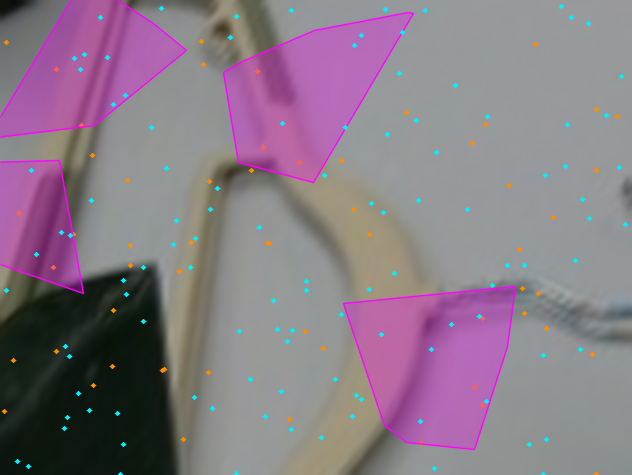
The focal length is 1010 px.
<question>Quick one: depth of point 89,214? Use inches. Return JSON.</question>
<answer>{"result_in": 13.8}</answer>
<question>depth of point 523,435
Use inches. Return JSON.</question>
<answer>{"result_in": 9.9}</answer>
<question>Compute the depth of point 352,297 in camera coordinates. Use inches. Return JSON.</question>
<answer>{"result_in": 11.8}</answer>
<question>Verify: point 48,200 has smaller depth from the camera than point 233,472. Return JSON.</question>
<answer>{"result": false}</answer>
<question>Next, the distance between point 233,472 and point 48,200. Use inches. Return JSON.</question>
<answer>{"result_in": 5.1}</answer>
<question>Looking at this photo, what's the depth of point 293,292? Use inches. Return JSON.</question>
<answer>{"result_in": 12.0}</answer>
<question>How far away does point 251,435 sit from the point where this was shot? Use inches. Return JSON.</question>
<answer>{"result_in": 10.7}</answer>
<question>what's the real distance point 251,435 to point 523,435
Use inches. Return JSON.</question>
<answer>{"result_in": 2.8}</answer>
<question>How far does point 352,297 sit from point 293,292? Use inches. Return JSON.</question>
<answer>{"result_in": 0.7}</answer>
